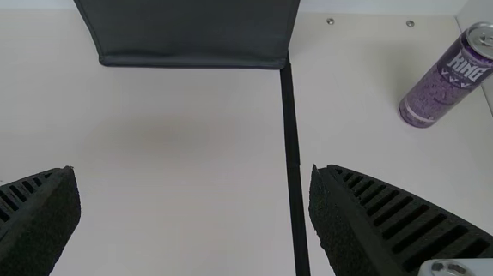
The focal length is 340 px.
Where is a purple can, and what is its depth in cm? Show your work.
Position in the image: (449, 77)
Edge pixels: (437, 61), (470, 92)
Size in the image = √((470 − 437)² + (92 − 61)²) = 45 px
Physical size ≈ 5.5 cm
Depth = focal length × physical size ÷ size in the image = 340 × 5.5 ÷ 45 = 41.6 cm
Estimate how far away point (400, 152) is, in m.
0.485
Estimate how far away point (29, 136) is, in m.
0.487
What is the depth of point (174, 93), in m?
0.521
